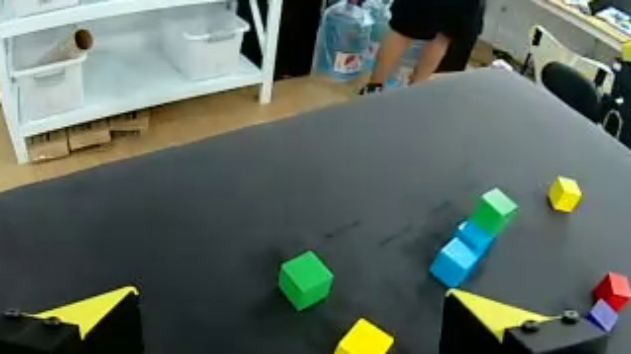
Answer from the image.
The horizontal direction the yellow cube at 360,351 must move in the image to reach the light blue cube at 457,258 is right.
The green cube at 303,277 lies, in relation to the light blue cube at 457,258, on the left side of it in the image.
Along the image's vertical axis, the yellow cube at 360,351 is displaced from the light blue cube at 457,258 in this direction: down.
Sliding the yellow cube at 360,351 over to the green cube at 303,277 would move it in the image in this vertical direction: up.
